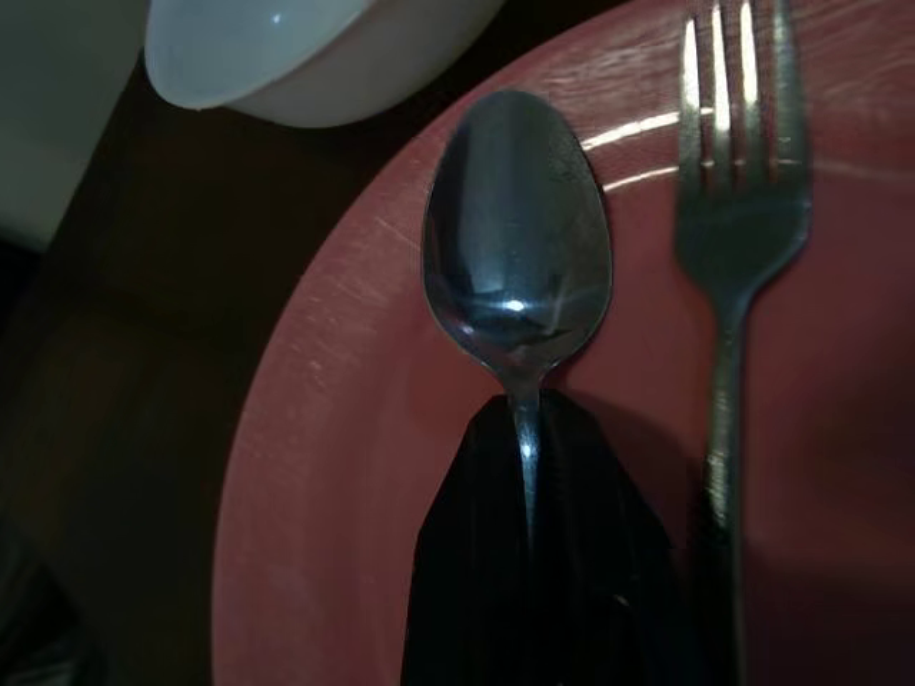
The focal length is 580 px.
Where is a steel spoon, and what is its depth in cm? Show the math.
Pixel: (515, 243)
Opposite edges: (439, 323), (599, 323)
Span in pixels = 599 - 439 = 160 px
Physical span ~ 3.1 cm
Depth = focal length * physical span / span in pixels = 580 * 3.1 / 160 = 11.2 cm
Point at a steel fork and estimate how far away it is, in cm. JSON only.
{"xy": [741, 199], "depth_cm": 9.5}
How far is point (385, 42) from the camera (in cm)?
14.1
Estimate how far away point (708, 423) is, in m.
0.09
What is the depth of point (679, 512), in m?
0.09
